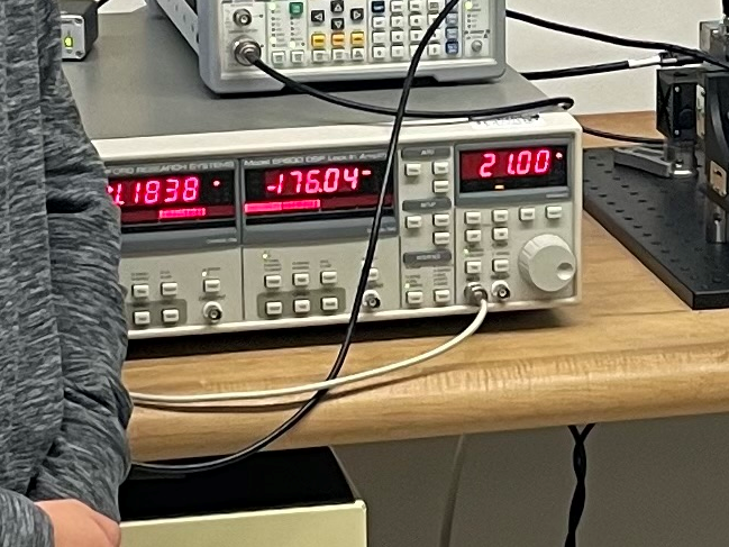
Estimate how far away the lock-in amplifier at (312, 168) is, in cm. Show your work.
Edge pixels: (107, 177), (578, 138)
Actual size ≈ 33.0 cm
Apparent size = √((578 − 107)² + (177 − 138)²) = 473 px
Focal length ≈ 1990 px
Distance = focal length × actual size ÷ apparent size = 1990 × 33.0 ÷ 473 = 138.8 cm
